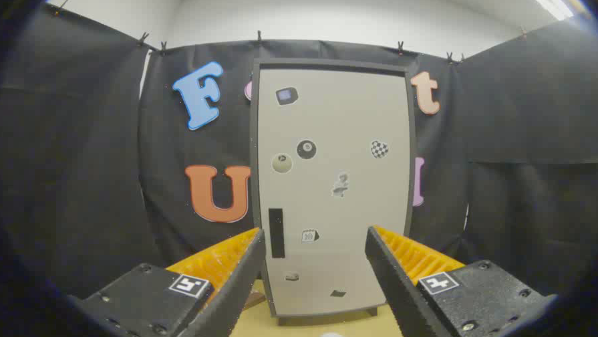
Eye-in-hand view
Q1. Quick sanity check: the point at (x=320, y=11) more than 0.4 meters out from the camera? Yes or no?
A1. yes

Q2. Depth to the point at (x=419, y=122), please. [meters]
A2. 1.061

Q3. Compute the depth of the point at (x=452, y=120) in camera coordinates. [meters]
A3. 1.043

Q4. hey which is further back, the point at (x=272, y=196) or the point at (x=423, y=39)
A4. point at (x=423, y=39)

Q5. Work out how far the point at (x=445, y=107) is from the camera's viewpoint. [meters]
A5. 1.048

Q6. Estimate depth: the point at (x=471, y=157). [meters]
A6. 0.981

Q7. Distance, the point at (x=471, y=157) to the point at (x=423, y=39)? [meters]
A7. 0.958

